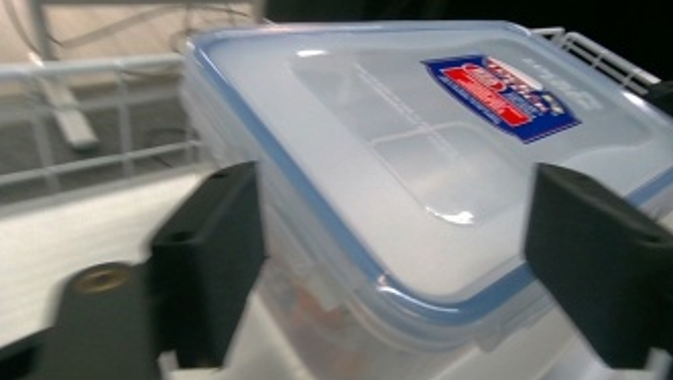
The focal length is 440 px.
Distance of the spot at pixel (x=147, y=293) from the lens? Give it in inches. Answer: 2.8 in
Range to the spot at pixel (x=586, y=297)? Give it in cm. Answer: 8.0 cm
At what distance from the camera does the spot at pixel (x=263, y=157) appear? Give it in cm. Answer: 10.1 cm
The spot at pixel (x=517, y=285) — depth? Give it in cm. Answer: 9.2 cm
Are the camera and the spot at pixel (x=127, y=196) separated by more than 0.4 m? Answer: no
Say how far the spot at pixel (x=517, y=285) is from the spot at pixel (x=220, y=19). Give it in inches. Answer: 88.2 in
